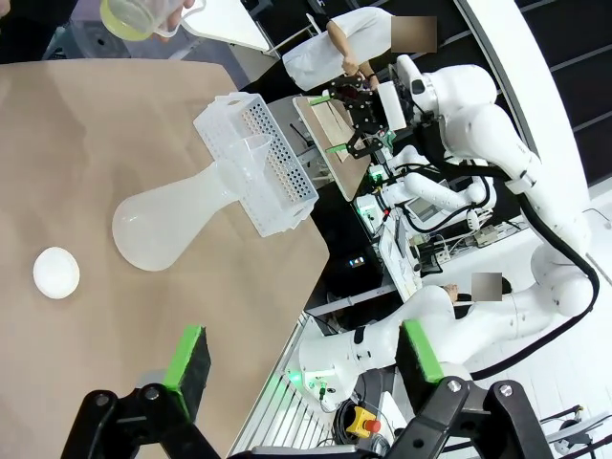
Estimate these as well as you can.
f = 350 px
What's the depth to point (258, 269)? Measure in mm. 631
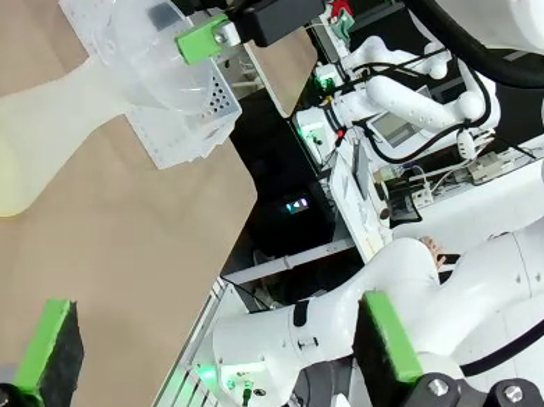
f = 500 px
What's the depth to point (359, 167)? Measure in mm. 2373
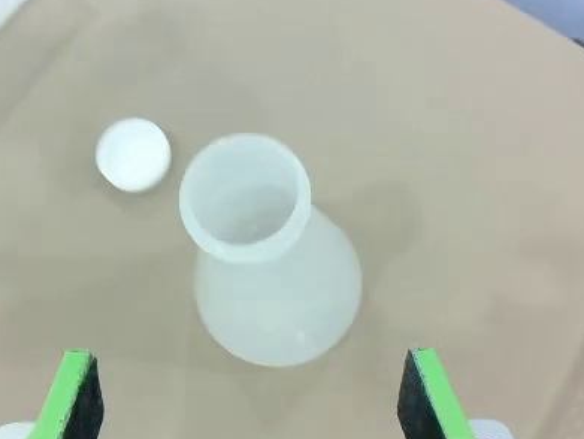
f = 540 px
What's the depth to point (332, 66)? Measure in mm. 402
